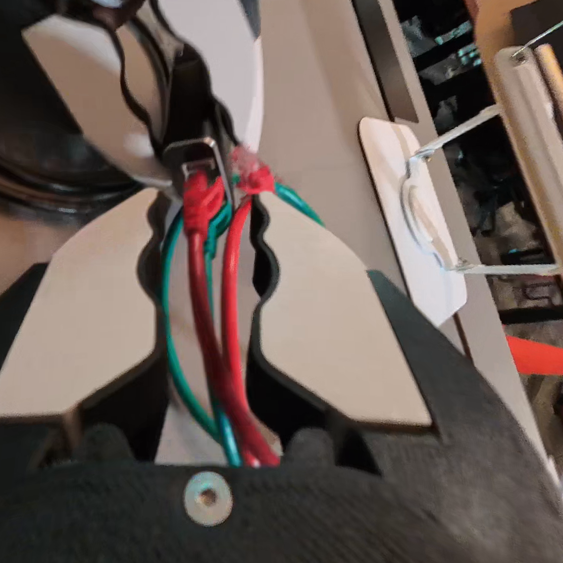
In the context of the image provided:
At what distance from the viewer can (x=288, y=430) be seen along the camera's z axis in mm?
80

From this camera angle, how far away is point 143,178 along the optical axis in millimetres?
165

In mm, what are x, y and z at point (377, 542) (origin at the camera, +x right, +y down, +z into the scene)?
(10, 29, 55)

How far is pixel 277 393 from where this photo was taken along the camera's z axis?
7.6cm

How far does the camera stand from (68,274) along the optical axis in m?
0.085

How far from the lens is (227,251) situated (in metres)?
0.162

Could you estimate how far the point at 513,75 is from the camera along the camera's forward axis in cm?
32.7

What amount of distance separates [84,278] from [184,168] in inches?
3.29

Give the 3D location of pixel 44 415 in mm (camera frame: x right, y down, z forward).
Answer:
(-38, 21, 62)

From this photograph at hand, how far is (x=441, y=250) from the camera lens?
1.645 feet

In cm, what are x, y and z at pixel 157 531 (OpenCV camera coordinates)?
(-1.5, 2.9, 5.1)

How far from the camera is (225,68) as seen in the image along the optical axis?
145 mm

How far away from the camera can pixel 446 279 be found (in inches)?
19.97
